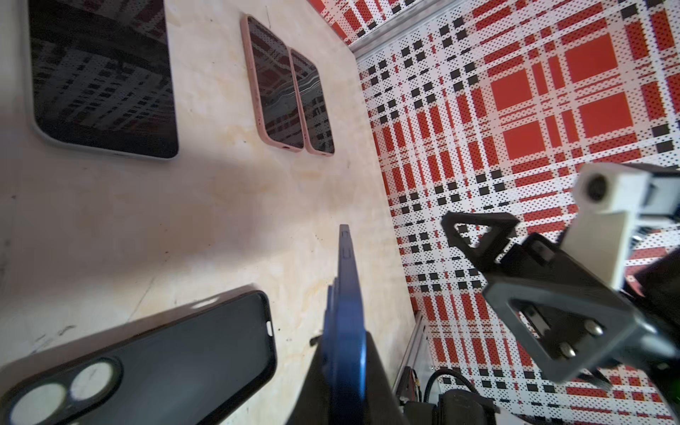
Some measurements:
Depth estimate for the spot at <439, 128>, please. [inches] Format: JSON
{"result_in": 24.8}
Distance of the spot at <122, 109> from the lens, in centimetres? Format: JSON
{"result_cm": 15.6}
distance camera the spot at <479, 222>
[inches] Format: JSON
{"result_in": 9.7}
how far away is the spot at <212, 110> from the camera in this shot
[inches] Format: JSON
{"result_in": 8.8}
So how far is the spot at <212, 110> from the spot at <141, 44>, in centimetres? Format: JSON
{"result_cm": 6.1}
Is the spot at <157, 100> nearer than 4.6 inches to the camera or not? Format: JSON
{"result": false}
